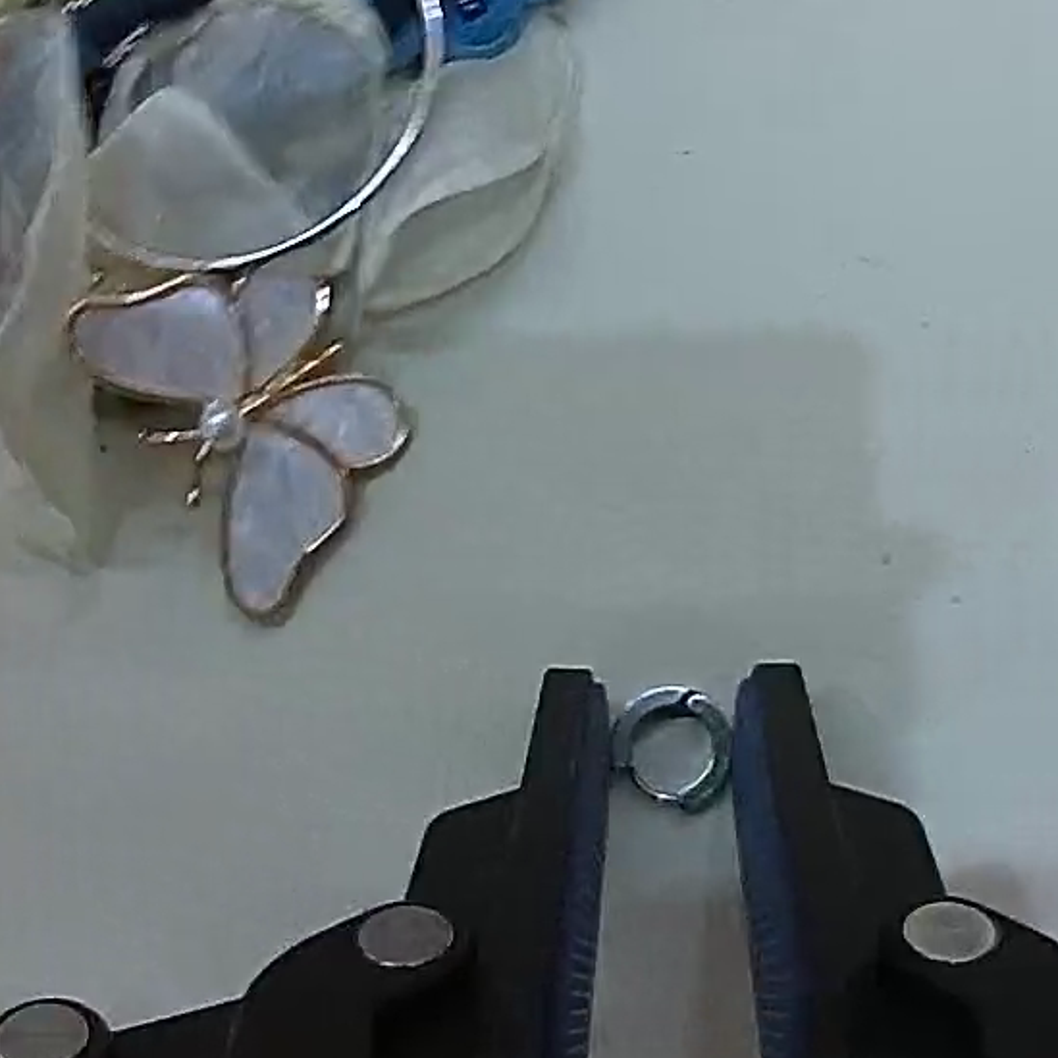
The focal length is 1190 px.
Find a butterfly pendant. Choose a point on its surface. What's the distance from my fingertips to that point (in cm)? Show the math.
Where the fingertips would meet: at (666, 733), depth: about 12.9 cm
Butterfly pendant: at (249, 355), depth: about 13.6 cm
Ahead = object depth - fingertip depth = 13.6 - 12.9 = 0.7 cm
Right of the fingertips: about -5.0 cm
Down from the fingertips: about -4.3 cm
Straight-line distance = sqrt(ahead^2 + right^2 + down^2) = sqrt(0.7^2 + (-5.0)^2 + (-4.3)^2) = 6.6 cm
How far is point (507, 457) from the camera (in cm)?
13.5
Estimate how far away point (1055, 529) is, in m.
0.13
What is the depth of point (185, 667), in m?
0.13
